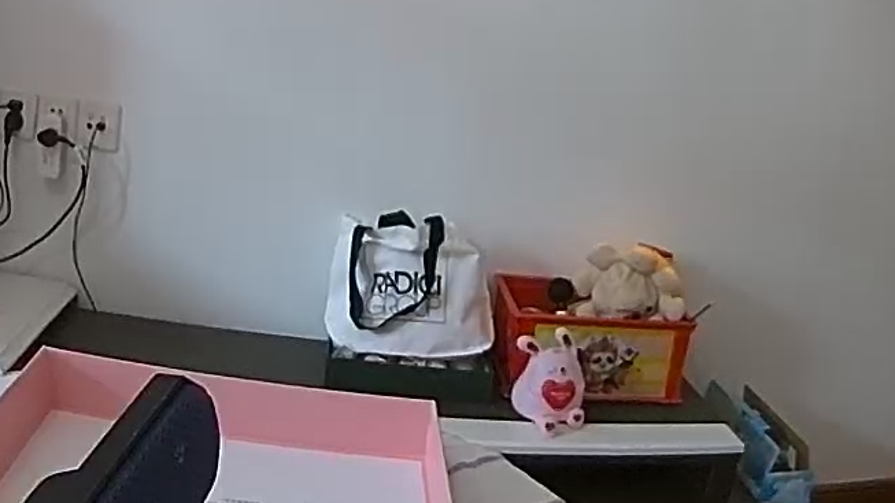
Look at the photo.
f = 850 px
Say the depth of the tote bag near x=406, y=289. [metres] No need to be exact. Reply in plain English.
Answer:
Seen from the camera, the tote bag near x=406, y=289 lies at a depth of 1.3 metres.
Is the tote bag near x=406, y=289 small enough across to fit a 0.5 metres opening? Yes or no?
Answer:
yes
